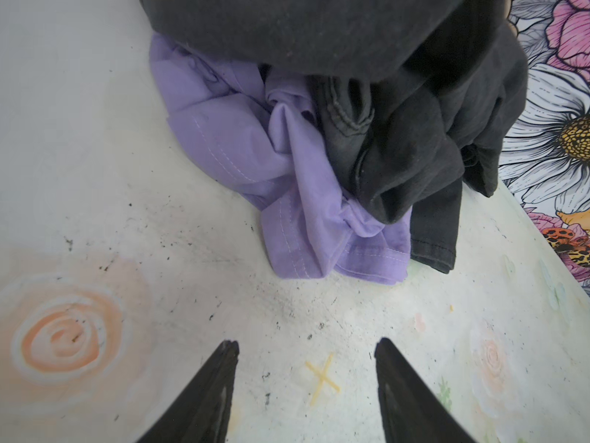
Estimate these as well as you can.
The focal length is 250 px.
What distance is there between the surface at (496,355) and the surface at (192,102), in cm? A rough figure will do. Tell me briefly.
39 cm
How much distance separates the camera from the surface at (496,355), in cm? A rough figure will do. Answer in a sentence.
The camera is 29 cm from the surface at (496,355).
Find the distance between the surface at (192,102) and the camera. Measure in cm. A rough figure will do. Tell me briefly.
15 cm or so.
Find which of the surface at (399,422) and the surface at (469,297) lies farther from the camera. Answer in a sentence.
The surface at (469,297) is deeper.
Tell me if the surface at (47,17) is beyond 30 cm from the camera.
No.
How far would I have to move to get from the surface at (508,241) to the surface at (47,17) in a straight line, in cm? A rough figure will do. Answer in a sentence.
I'd say 57 cm.
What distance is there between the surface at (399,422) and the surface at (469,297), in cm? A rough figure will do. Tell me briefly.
approx 28 cm
